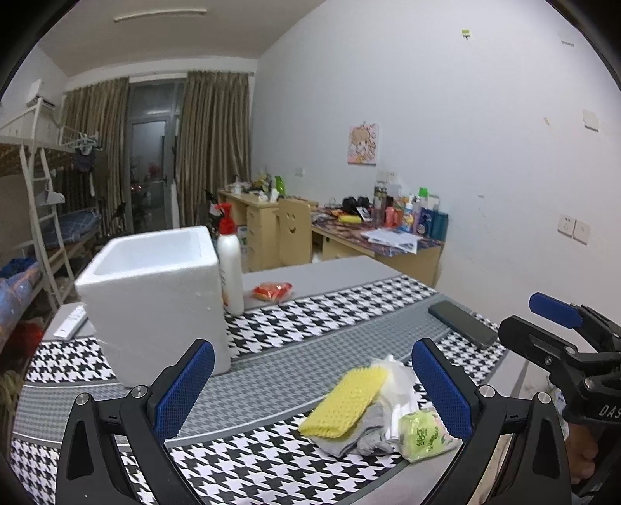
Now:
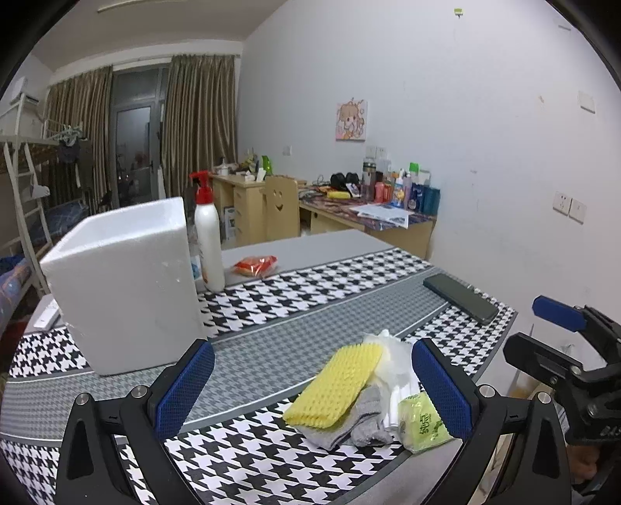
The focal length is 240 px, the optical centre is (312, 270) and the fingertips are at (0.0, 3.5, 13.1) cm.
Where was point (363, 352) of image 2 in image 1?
[370, 374]
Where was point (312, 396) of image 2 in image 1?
[324, 411]
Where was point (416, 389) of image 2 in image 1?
[415, 407]
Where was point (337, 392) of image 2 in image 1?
[346, 408]
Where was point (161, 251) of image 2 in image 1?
[195, 283]
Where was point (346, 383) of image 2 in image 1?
[354, 400]
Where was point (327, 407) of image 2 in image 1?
[337, 420]
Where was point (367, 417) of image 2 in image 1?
[371, 430]
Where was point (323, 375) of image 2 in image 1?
[334, 393]
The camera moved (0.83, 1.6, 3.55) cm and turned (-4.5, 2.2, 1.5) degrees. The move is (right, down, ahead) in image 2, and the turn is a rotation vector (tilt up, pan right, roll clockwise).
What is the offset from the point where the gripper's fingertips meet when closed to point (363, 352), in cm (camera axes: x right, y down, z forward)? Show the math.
Same point in image 1: (370, 374)
Lens distortion: small
Without the rotation = (370, 374) rotated by (4.5, -2.2, -1.5) degrees = (361, 350)
Disparity in x = 361 - 363 = -2 px, too small to triangulate
Depth by eye: about 23.8 cm
Right of the camera: about 5.4 cm
Down from the camera: about 8.6 cm
Offset = (right, down, depth) - fingertips = (5.4, 8.6, 23.8) - (0.0, 3.5, 13.1) = (5.4, 5.1, 10.7) cm
Between the fingers? no
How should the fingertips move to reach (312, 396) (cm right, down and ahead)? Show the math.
Same point in image 1: (324, 411)
Lens distortion: too large to triangulate
Depth by eye: about 19.5 cm
Right of the camera: about 0.0 cm
Down from the camera: about 11.4 cm
Offset = (right, down, depth) - fingertips = (0.0, 11.4, 19.5) - (0.0, 3.5, 13.1) = (0.0, 7.9, 6.4) cm
Between the fingers? no
